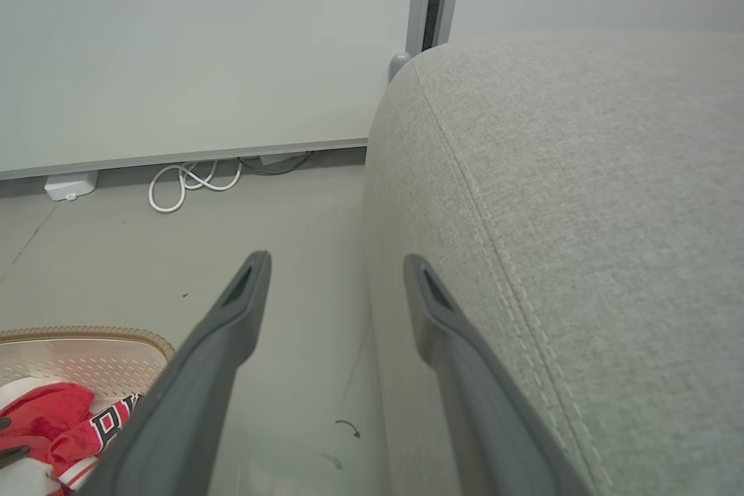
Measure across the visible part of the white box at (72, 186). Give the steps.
Real size ≈ 10.0 cm
Endpoints: (45, 189), (95, 184)
Size in the image = √((95 - 45)² + (189 - 184)²) = 50 px
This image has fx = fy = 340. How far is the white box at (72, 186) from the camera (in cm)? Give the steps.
Depth = focal length · real size / size in the image = 340 · 10.0 / 50 = 68.0 cm
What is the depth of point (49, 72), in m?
0.538
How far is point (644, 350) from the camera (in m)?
0.108
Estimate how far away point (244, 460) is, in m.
0.387
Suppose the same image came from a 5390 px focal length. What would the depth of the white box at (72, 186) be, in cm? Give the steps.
Depth = focal length · real size / size in the image = 5390 · 10.0 / 50 = 1078.0 cm
